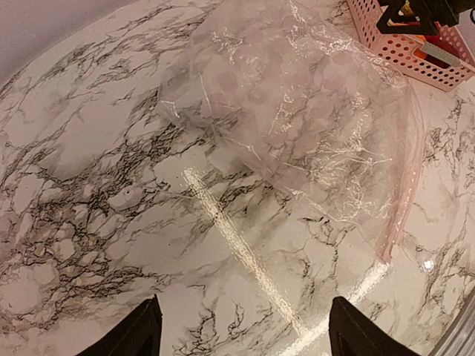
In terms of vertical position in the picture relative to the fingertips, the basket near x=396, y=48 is further up.
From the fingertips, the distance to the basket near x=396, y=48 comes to 38.8 cm.
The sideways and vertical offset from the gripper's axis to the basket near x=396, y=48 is 22.5 cm right and 14.8 cm up.
